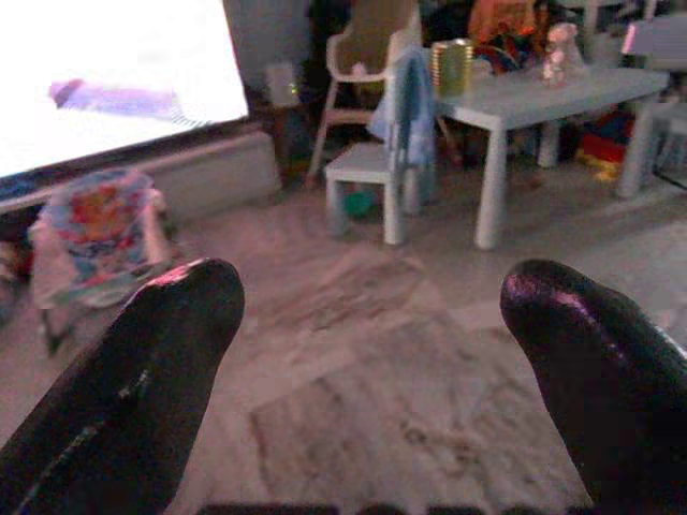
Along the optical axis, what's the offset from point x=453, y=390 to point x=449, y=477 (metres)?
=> I'd say -0.166 m.
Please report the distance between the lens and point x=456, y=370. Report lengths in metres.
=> Close to 1.071 m.
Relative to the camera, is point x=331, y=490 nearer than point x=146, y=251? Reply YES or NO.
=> YES
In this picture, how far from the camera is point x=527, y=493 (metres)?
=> About 0.818 m from the camera.
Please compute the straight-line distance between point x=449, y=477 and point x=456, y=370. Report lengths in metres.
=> I'd say 0.274 m.
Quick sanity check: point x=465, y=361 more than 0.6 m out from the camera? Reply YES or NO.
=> YES
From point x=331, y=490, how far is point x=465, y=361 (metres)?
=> About 0.449 m, straight-line.
